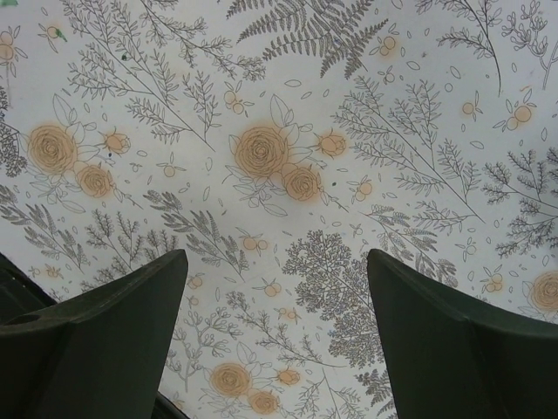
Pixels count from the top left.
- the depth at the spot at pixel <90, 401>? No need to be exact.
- The spot at pixel <90, 401> sits about 3 inches away.
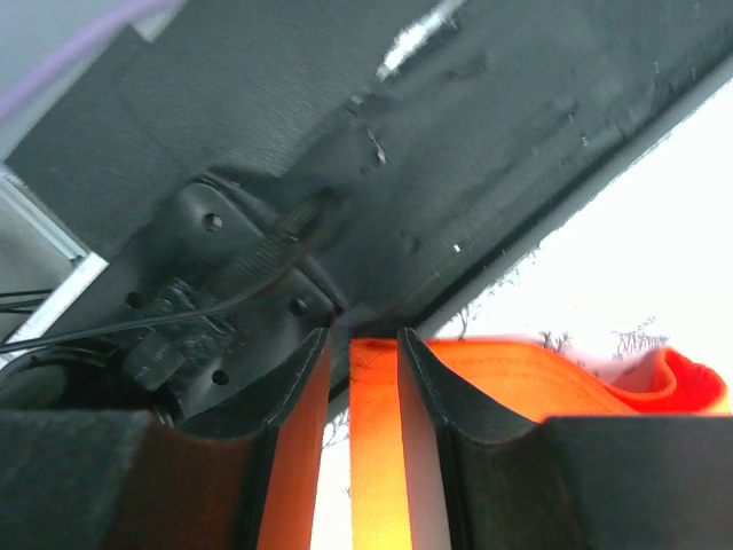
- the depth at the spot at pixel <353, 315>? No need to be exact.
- The spot at pixel <353, 315> sits about 7 inches away.
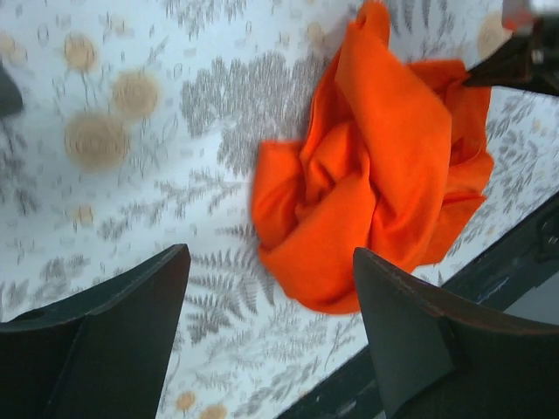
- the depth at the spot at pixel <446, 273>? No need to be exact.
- The spot at pixel <446, 273> sits about 16 inches away.
